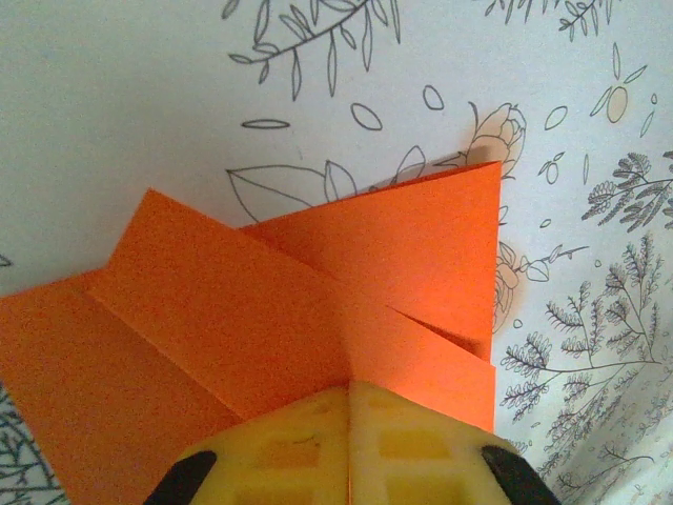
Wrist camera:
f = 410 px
From the camera, how far is the spot at 498,294? Measure in centimeters.

around 11.0 cm

What's the camera's distance to the spot at 635,99? Measure in centimeters.

around 11.3 cm

Compare the depth of the spot at 245,395 and the spot at 634,416; which is closer to the camera?

the spot at 245,395

Find which of the spot at 379,332 and the spot at 168,284 lies farther from the camera.

the spot at 379,332

What depth does the camera see the spot at 529,387 at? Measure in centimeters.

around 13.4 cm

The spot at 529,387 and the spot at 635,99: distance? Measure in centimeters.

around 9.2 cm

